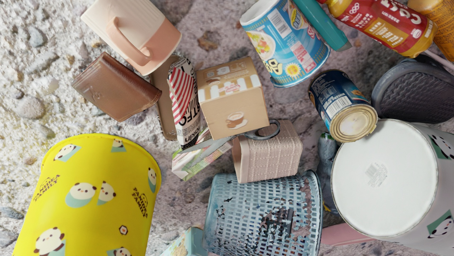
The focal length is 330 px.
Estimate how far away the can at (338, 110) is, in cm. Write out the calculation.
Edge pixels: (322, 72), (361, 138)
Actual span ≈ 12.6 cm
Span in the image = √((361 - 322)² + (138 - 72)²) = 77 px
Distance = focal length × actual span / span in the image = 330 × 12.6 / 77 = 54.0 cm
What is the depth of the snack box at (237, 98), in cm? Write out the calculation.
Edge pixels: (222, 63), (241, 133)
Actual span ≈ 11.3 cm
Span in the image = √((241 - 222)² + (133 - 63)²) = 73 px
Distance = focal length × actual span / span in the image = 330 × 11.3 / 73 = 51.1 cm
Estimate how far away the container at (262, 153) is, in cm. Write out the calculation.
Edge pixels: (232, 158), (302, 144)
Actual span ≈ 13.1 cm
Span in the image = √((302 - 232)² + (158 - 144)²) = 71 px
Distance = focal length × actual span / span in the image = 330 × 13.1 / 71 = 60.9 cm
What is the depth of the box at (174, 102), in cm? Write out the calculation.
Edge pixels: (171, 55), (190, 146)
Actual span ≈ 15.3 cm
Span in the image = √((190 - 171)² + (146 - 55)²) = 93 px
Distance = focal length × actual span / span in the image = 330 × 15.3 / 93 = 54.3 cm
